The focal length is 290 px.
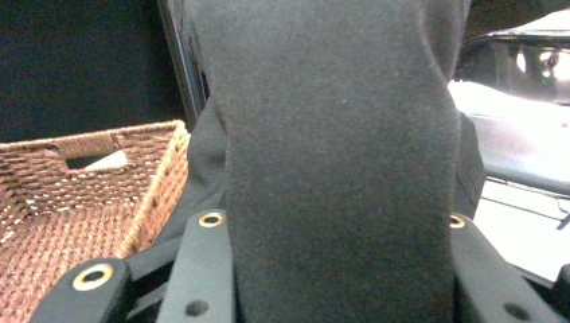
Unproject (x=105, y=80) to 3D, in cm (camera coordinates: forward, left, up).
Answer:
(119.4, 73.6, 33.3)

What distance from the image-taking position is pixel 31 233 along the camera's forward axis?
0.396 m

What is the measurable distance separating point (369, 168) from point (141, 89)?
1.431 m

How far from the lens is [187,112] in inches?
59.91

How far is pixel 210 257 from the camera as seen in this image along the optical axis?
0.226 feet

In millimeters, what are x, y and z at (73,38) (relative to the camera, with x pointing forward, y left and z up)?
(1084, 790, 459)

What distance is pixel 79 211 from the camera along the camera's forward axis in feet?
1.394

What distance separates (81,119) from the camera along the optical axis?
3.835ft

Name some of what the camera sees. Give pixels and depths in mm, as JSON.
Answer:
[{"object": "basket", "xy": [61, 202], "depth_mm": 426}, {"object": "garment", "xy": [336, 155], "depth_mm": 57}]

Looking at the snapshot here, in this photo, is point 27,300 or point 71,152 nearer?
point 27,300

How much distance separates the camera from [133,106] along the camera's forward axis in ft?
4.238

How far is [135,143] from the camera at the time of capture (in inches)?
15.60

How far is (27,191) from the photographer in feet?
1.342

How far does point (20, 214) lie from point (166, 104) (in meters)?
1.090

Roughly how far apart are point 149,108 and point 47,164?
103.4 centimetres

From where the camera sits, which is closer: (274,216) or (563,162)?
(274,216)

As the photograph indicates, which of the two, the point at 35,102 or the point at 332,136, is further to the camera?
the point at 35,102

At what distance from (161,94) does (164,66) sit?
133 millimetres
